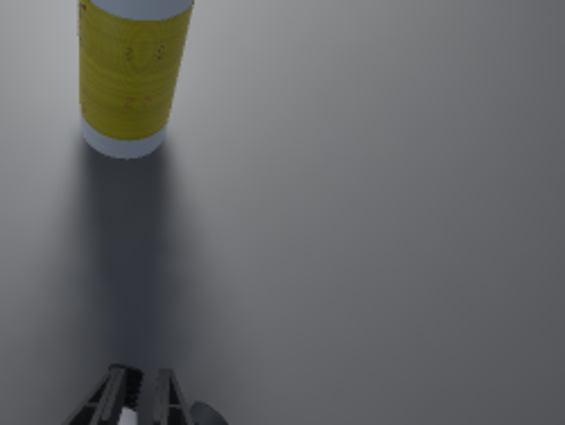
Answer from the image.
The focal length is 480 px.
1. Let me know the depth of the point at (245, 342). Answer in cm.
20.6
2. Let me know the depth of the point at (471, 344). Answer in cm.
24.7
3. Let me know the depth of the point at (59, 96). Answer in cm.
23.6
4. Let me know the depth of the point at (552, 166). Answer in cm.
33.7
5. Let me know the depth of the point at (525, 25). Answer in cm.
42.3
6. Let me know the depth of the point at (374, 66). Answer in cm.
33.6
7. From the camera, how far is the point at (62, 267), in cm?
19.1
